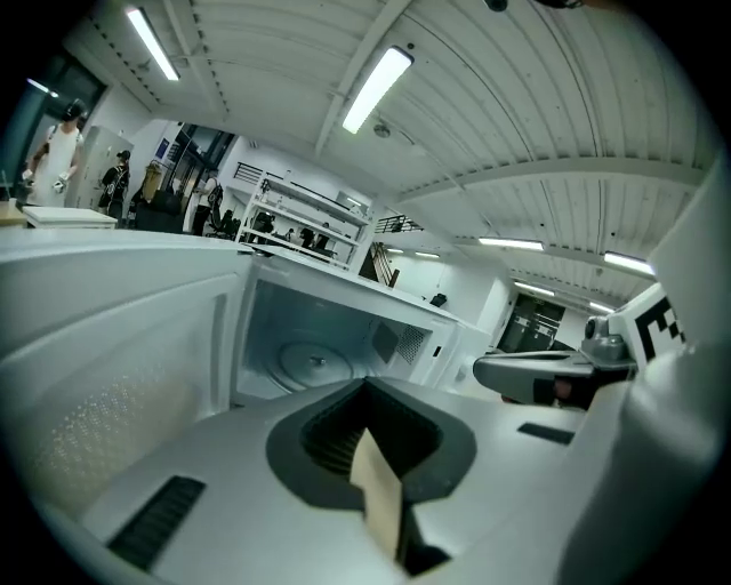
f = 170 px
Comparing the spot at (483,347) and the spot at (388,175), the smaller distance from the camera belongs to the spot at (483,347).
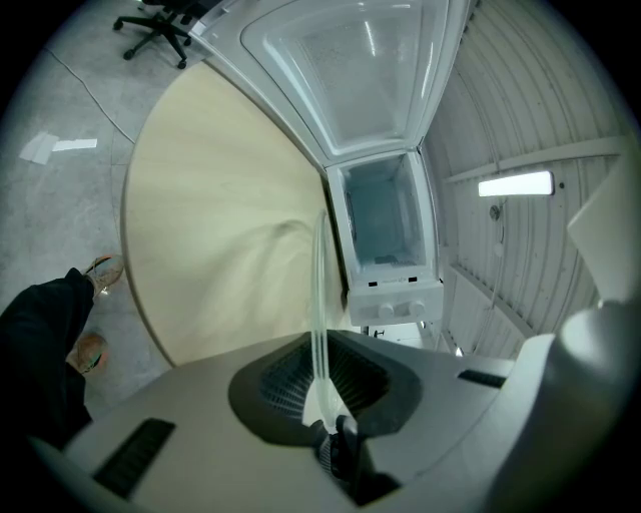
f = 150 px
Comparing the spot at (395,162) and the spot at (358,214), the smaller distance from the camera belongs to the spot at (395,162).
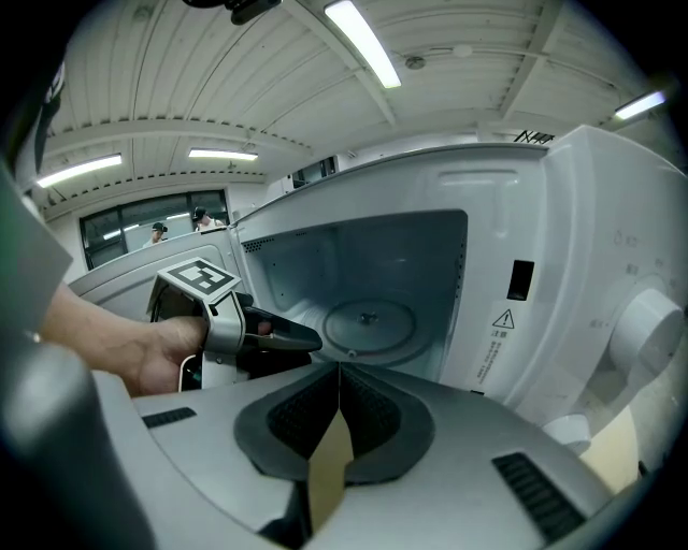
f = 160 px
Comparing the spot at (206,285) and the spot at (399,235), the smaller distance from the camera belongs to the spot at (206,285).
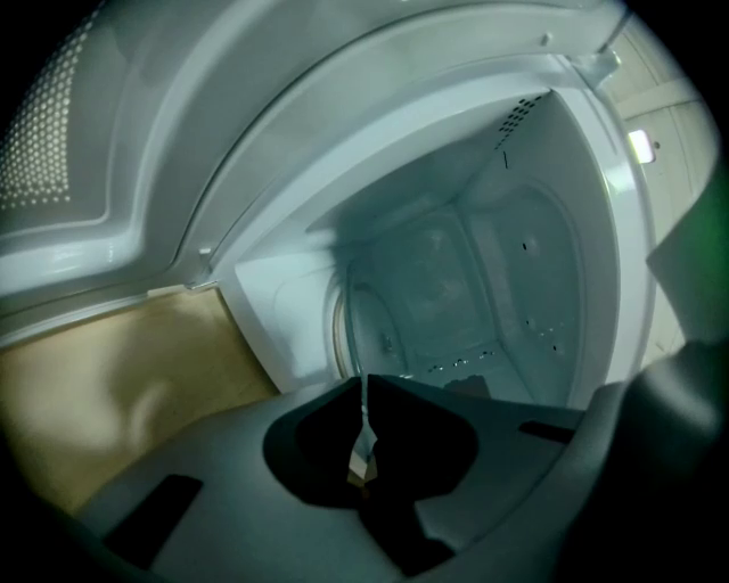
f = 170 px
Comparing the spot at (489,383) and the spot at (283,240), the smaller distance from the camera belongs to the spot at (283,240).
